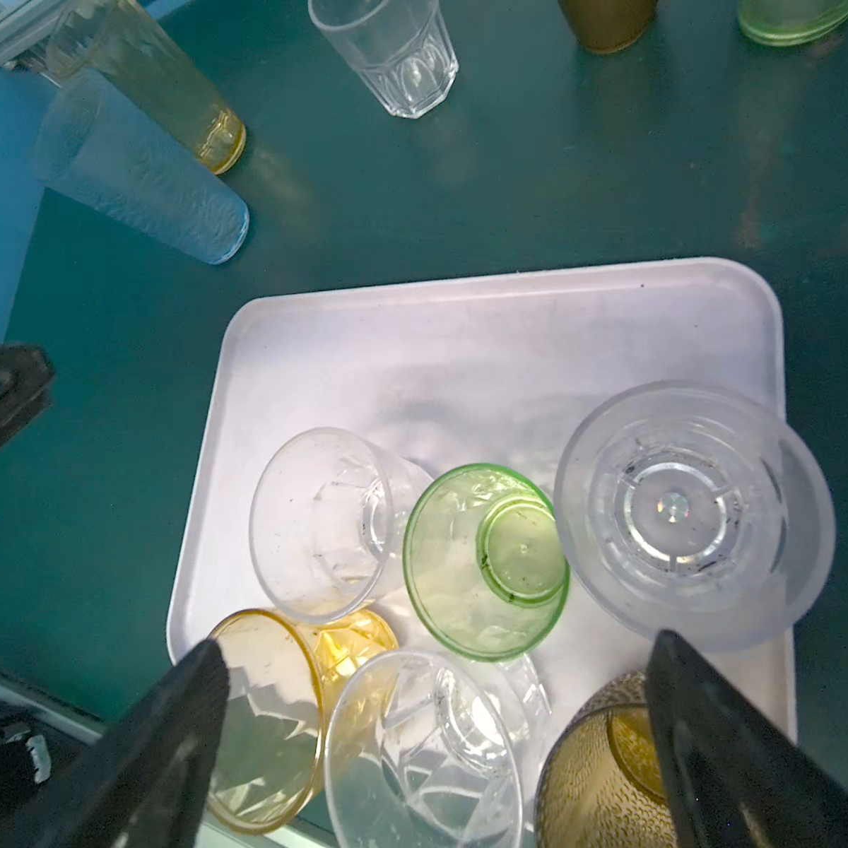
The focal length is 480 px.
The z-distance from the camera to the tall blue tumbler is 32.5 cm.
Measured across, the tall blue tumbler comes to 7.4 cm.
The distance from the camera to the tray is 30.9 cm.
The distance separating the tray at pixel (461, 372) and the tall blue tumbler at pixel (104, 154) is roughly 28.2 cm.
